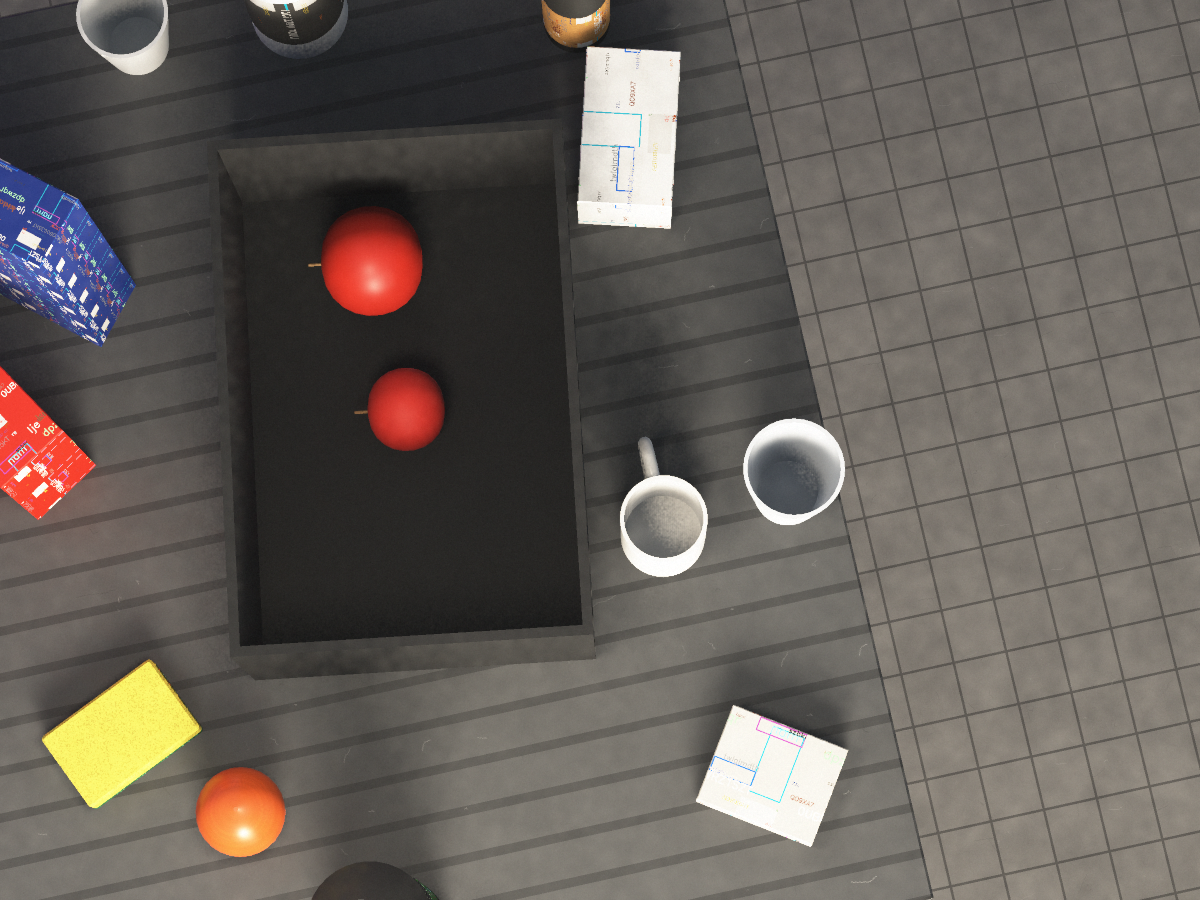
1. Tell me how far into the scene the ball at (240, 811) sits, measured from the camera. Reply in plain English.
From the lens, the ball at (240, 811) is about 2.61 metres away.
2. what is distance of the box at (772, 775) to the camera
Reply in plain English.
Judging by eye, the box at (772, 775) is 2.65 metres from the camera.
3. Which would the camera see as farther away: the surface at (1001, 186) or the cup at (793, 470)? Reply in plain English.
Of the pair the surface at (1001, 186) and the cup at (793, 470), the one farther out is the surface at (1001, 186).
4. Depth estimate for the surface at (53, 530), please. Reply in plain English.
Looking through the camera, the surface at (53, 530) is about 2.71 metres away.
